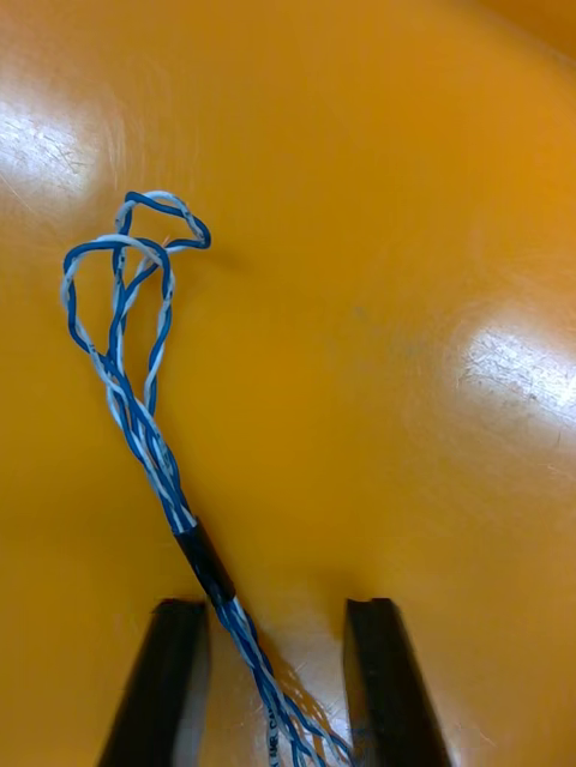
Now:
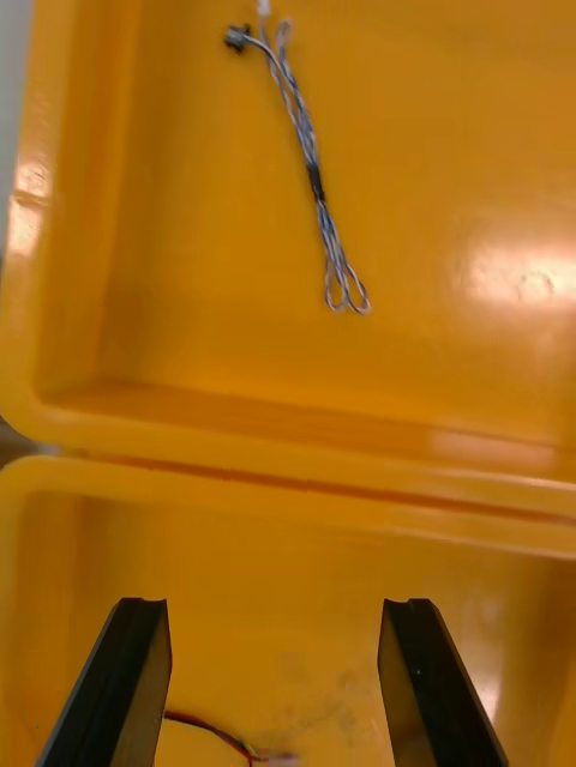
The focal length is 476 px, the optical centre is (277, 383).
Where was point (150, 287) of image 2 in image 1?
out of view
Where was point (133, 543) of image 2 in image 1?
out of view
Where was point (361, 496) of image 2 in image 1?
out of view
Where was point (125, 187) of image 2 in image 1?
out of view
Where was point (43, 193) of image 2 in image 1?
out of view
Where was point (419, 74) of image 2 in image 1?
[244, 404]
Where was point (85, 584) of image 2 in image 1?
out of view
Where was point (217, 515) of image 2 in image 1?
out of view
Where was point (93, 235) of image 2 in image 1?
out of view
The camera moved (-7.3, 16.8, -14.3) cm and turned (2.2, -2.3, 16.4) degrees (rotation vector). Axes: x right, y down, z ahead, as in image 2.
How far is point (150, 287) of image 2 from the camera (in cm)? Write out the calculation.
Same point in image 1: out of view, so can't triangulate
Depth ≈ 24.4 cm
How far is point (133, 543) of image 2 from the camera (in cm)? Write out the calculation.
Same point in image 1: out of view, so can't triangulate
Depth ≈ 25.8 cm
